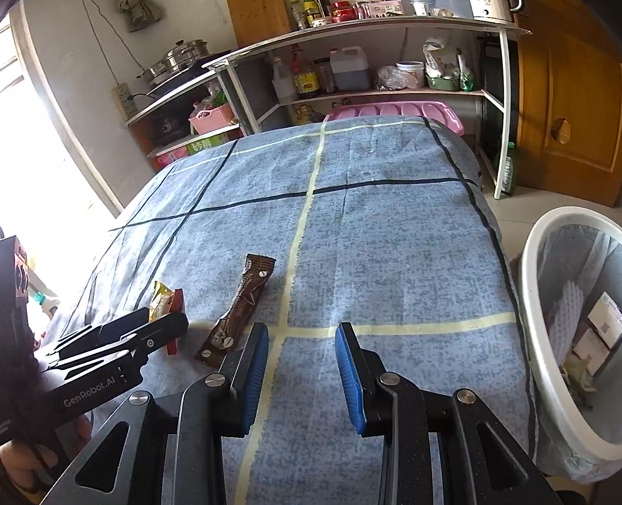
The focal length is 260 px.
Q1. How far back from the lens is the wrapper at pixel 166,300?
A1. 0.169 m.

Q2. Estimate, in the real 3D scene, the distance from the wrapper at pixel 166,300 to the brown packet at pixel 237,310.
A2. 0.056 m.

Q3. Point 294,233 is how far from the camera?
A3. 0.227 m.

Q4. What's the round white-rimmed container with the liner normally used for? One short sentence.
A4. It's normally used for holding trash.

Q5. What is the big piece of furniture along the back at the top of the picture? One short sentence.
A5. It's a metal-framed shelf unit with kitchen items on it.

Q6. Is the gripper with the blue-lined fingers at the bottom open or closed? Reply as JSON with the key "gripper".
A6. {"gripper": "open"}

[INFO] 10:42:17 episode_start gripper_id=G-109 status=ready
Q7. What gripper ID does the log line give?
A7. G-109

